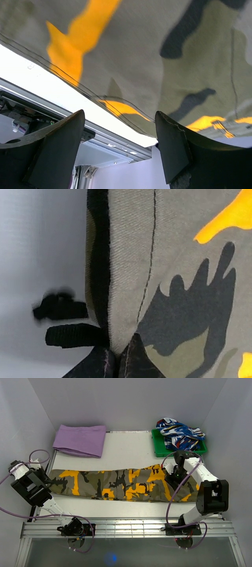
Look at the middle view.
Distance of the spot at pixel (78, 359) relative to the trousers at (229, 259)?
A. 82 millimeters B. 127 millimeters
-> B.
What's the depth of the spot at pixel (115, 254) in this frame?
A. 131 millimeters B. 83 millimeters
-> A.
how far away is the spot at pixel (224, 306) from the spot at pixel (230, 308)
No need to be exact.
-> 9 millimeters
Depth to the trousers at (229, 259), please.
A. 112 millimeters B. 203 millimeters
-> B.
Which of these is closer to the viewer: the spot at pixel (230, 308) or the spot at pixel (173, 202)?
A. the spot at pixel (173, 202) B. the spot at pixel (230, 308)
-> A.
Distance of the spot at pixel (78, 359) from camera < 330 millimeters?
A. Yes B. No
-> A.
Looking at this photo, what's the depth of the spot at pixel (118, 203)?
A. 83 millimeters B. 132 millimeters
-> B.
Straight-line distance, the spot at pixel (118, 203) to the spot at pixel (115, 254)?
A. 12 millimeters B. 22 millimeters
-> B.
